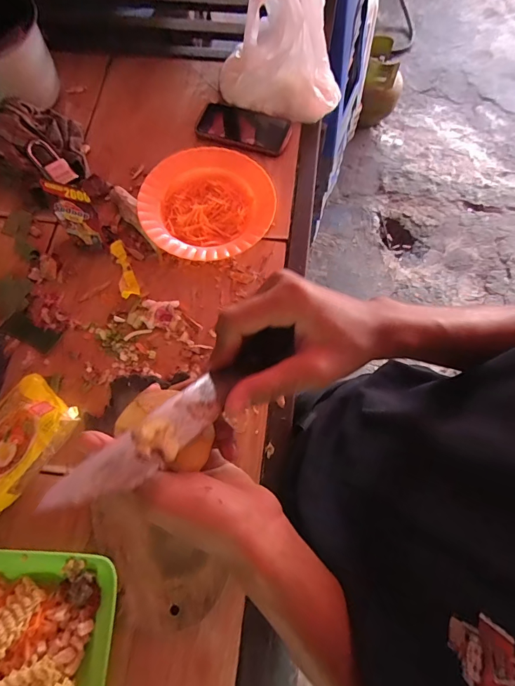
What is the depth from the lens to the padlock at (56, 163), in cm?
68.0
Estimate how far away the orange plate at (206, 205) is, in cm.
65.1
